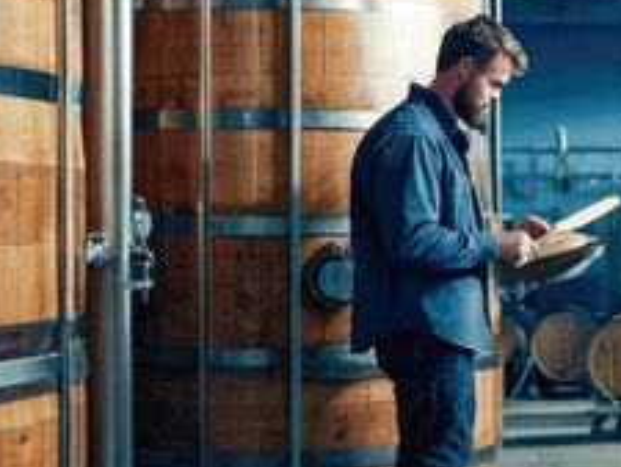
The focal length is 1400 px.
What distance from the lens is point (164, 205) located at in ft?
16.0

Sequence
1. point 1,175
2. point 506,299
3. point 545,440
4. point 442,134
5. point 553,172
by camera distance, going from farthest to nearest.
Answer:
point 553,172
point 506,299
point 545,440
point 442,134
point 1,175

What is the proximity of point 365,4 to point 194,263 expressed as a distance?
1062 mm

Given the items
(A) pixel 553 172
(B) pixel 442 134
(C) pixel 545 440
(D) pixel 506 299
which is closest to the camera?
(B) pixel 442 134

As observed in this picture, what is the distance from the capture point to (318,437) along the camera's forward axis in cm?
482

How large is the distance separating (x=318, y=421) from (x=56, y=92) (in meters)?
1.92

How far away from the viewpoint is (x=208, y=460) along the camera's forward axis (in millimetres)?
4817

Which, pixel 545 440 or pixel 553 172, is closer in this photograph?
pixel 545 440

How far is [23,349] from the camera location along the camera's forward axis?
315 centimetres

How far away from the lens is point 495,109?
18.2ft

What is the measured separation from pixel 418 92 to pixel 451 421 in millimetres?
1099

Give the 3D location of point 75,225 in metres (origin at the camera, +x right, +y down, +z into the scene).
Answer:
(-0.53, -0.02, 3.34)

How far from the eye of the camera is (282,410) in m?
4.80

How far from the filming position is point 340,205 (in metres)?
4.83

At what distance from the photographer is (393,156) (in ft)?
14.7

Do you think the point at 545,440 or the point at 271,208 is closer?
the point at 271,208

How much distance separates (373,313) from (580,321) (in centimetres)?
915

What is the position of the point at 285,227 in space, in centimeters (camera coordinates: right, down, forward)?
(-8, -2, 478)

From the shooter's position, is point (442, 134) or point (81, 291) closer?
point (81, 291)

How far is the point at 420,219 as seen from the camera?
4429mm

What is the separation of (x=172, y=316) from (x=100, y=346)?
137 centimetres

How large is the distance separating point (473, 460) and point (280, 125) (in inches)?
58.3

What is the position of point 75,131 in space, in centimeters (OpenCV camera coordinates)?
(-53, -24, 335)
